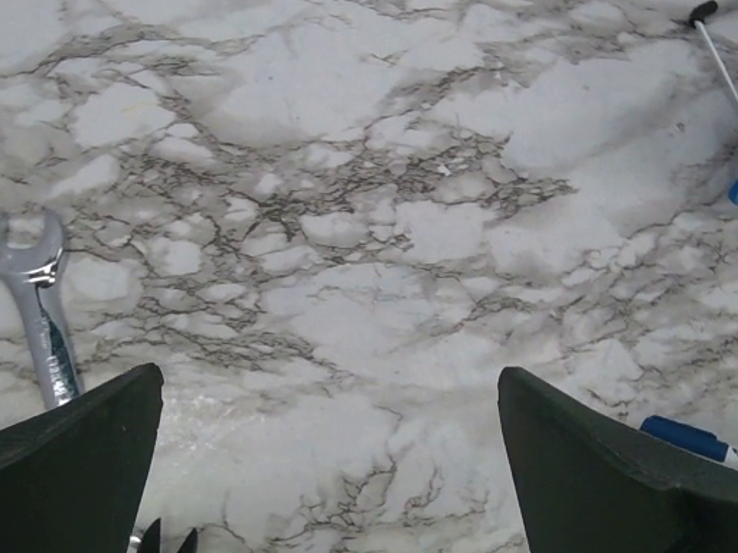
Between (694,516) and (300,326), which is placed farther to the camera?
(300,326)

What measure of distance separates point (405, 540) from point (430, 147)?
23.9 centimetres

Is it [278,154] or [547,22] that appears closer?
[278,154]

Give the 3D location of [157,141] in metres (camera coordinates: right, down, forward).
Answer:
(-0.127, -0.081, 0.340)

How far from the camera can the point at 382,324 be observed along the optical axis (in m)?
0.33

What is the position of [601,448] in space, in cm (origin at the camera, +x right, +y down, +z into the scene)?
(3.7, 2.7, 8.9)

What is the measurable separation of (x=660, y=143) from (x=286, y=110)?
0.861 feet

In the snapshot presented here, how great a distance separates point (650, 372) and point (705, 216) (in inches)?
4.83

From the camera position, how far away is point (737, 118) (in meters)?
0.42

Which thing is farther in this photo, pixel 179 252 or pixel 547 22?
pixel 547 22

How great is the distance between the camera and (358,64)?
381 millimetres

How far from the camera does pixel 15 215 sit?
0.31 metres

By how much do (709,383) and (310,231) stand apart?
0.885 feet

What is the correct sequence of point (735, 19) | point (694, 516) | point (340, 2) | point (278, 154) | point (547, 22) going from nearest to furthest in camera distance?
1. point (694, 516)
2. point (278, 154)
3. point (340, 2)
4. point (547, 22)
5. point (735, 19)

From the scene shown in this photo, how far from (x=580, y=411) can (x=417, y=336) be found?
0.22 meters

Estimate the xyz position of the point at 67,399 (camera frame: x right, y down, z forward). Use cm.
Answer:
(-15.7, 6.4, 28.4)

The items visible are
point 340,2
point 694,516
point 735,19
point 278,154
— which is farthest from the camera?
point 735,19

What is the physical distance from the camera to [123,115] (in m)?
0.34

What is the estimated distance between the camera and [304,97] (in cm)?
36.7

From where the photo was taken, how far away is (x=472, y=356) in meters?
0.34

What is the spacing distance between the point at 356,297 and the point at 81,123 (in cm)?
19.4

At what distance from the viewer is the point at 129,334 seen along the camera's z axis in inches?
11.95

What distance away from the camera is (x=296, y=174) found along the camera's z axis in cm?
35.0
